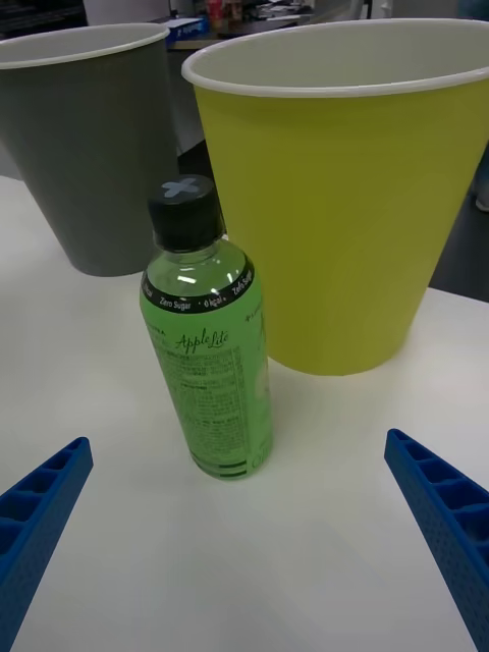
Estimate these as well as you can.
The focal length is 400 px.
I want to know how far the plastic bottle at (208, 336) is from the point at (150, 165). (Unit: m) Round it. about 0.30 metres
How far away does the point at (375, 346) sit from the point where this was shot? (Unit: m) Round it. about 0.33 metres
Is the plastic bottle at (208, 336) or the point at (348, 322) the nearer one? the plastic bottle at (208, 336)
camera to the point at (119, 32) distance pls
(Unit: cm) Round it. about 46 centimetres
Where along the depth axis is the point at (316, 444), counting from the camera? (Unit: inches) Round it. about 12 inches
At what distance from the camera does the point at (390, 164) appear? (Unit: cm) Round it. about 21 centimetres
